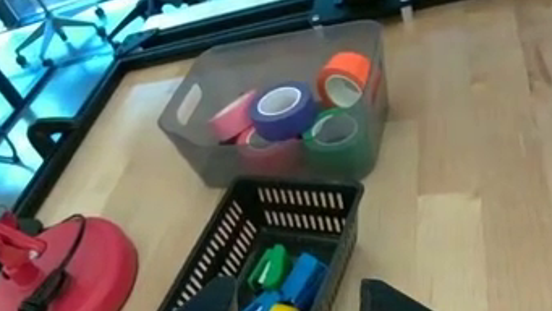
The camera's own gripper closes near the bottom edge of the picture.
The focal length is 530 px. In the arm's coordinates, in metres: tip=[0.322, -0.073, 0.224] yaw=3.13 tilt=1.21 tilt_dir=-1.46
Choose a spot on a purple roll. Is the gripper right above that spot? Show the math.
Purple roll: pixel (284, 110)
Going straight down, the gripper lands: below the image
Error right in the image ~ -0.028 m
Error up in the image ~ 0.351 m
Image right, in the arm's axes = (cos(yaw), sin(yaw)) = (cos(3.13), sin(3.13)) = (-1.000, 0.012)
Image up, in the arm's axes = (-sin(yaw), cos(yaw)) = (-0.012, -1.000)
Move = error right * image right + error up * image up = -0.028 * (-1.000, 0.012) + 0.351 * (-0.012, -1.000) = (0.024, -0.351) m
New position = tip + move = (0.322, -0.073) + (0.024, -0.351) = (0.346, -0.424) m
Distance to move = sqrt(0.024**2 + (-0.351)**2) = 0.352 m
Lined up (within 0.02 m)? 0.352 >= 0.02, so no
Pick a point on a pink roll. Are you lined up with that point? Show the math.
Pink roll: pixel (238, 117)
Going straight down, the gripper lands: below the image
Error right in the image ~ -0.076 m
Error up in the image ~ 0.383 m
Image right, in the arm's axes = (cos(yaw), sin(yaw)) = (cos(3.13), sin(3.13)) = (-1.000, 0.012)
Image up, in the arm's axes = (-sin(yaw), cos(yaw)) = (-0.012, -1.000)
Move = error right * image right + error up * image up = -0.076 * (-1.000, 0.012) + 0.383 * (-0.012, -1.000) = (0.071, -0.384) m
New position = tip + move = (0.322, -0.073) + (0.071, -0.384) = (0.393, -0.457) m
Distance to move = sqrt(0.071**2 + (-0.384)**2) = 0.391 m
Lined up (within 0.02 m)? 0.391 >= 0.02, so no
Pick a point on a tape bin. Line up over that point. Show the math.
Tape bin: pixel (191, 132)
Going straight down, the gripper lands: below the image
Error right in the image ~ -0.123 m
Error up in the image ~ 0.371 m
Image right, in the arm's axes = (cos(yaw), sin(yaw)) = (cos(3.13), sin(3.13)) = (-1.000, 0.012)
Image up, in the arm's axes = (-sin(yaw), cos(yaw)) = (-0.012, -1.000)
Move = error right * image right + error up * image up = -0.123 * (-1.000, 0.012) + 0.371 * (-0.012, -1.000) = (0.119, -0.372) m
New position = tip + move = (0.322, -0.073) + (0.119, -0.372) = (0.441, -0.445) m
Distance to move = sqrt(0.119**2 + (-0.372)**2) = 0.391 m
Lined up to begin with (within 0.02 m)? 0.391 >= 0.02, so no
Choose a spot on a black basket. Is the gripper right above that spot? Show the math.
Black basket: pixel (211, 263)
Going straight down, the gripper lands: below the image
Error right in the image ~ -0.100 m
Error up in the image ~ 0.203 m
Image right, in the arm's axes = (cos(yaw), sin(yaw)) = (cos(3.13), sin(3.13)) = (-1.000, 0.012)
Image up, in the arm's axes = (-sin(yaw), cos(yaw)) = (-0.012, -1.000)
Move = error right * image right + error up * image up = -0.100 * (-1.000, 0.012) + 0.203 * (-0.012, -1.000) = (0.098, -0.204) m
New position = tip + move = (0.322, -0.073) + (0.098, -0.204) = (0.420, -0.277) m
Distance to move = sqrt(0.098**2 + (-0.204)**2) = 0.226 m
Lined up (within 0.02 m)? 0.226 >= 0.02, so no
